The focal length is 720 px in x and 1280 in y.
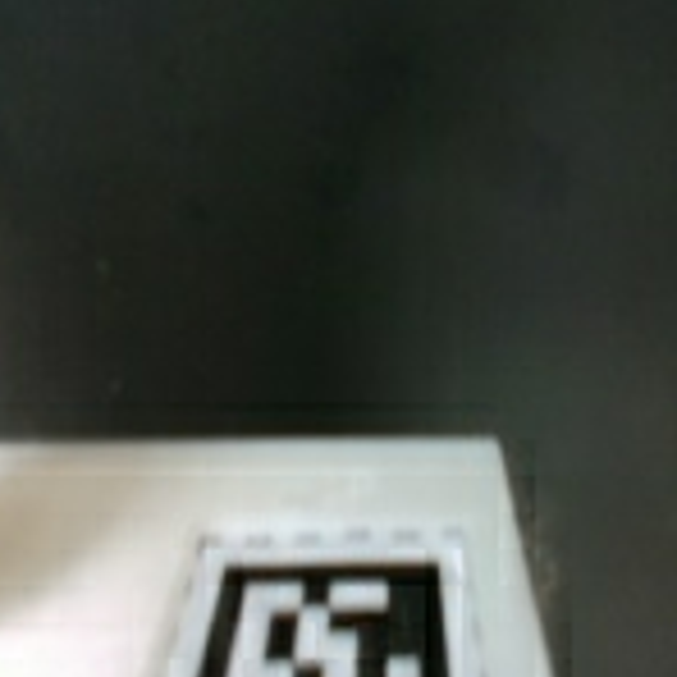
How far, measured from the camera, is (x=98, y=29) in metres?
0.120

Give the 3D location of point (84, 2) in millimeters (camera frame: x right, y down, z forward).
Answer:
(-40, -30, 119)

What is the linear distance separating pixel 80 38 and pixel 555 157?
3.04 inches

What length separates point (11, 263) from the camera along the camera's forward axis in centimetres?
12.9

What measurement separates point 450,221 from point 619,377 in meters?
0.035

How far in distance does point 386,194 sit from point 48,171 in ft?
0.184

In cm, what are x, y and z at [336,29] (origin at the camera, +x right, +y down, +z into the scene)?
(0.0, -2.8, 11.6)

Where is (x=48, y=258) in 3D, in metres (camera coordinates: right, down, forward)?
(-0.049, -0.008, 0.128)

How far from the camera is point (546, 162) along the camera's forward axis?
0.387ft

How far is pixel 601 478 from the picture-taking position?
0.129m

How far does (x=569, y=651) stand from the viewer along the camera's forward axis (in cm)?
13.7

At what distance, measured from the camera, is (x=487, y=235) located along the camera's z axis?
0.121 meters

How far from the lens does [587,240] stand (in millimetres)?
120

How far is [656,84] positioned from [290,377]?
0.067 m

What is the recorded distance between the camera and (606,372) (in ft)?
0.410

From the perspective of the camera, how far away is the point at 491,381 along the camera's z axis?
0.127m

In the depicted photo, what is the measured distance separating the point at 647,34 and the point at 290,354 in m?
0.066
